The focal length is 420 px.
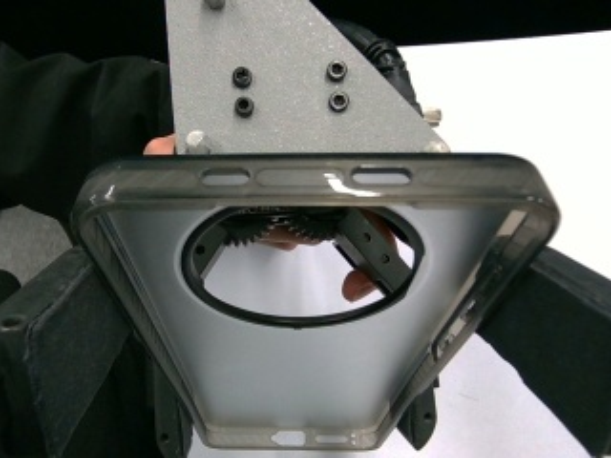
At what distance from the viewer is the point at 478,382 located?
249 mm

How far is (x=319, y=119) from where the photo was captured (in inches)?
3.81

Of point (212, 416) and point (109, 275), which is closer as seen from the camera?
point (109, 275)

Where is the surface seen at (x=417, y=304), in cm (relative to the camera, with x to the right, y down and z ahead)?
(2.1, 1.5, 8.3)

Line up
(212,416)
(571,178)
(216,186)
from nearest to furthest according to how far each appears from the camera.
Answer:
(216,186) < (212,416) < (571,178)

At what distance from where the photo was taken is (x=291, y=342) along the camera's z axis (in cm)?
9.3

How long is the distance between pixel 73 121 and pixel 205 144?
216 millimetres

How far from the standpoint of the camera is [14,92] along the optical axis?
0.26 metres

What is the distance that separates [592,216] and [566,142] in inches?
3.65

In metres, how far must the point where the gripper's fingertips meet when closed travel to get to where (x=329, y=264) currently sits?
0.19

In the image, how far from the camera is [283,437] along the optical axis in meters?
0.15

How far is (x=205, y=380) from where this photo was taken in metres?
0.11

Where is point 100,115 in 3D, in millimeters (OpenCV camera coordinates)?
(-130, -72, 251)

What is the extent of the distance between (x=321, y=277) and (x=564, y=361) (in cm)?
22.4

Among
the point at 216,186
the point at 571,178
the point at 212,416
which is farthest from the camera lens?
the point at 571,178

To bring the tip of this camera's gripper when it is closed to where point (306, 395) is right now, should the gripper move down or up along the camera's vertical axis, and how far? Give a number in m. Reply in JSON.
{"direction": "down", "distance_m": 0.042}

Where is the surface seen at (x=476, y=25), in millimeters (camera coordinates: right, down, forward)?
(434, -520, 1099)

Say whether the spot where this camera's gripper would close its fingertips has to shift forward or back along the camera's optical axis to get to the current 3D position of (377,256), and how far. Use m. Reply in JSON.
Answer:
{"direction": "forward", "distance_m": 0.043}

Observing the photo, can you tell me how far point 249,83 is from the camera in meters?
0.10

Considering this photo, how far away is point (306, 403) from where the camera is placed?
127 mm

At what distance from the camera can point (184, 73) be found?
9.6 centimetres

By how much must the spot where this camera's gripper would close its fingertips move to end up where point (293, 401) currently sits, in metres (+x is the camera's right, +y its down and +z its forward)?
(-0.002, 0.046, 0.013)

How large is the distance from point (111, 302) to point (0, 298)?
273 millimetres

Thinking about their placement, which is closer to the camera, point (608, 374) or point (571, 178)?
point (608, 374)

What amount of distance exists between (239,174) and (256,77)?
4.5cm

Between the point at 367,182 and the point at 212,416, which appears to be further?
the point at 212,416

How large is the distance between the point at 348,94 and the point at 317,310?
20.0 centimetres
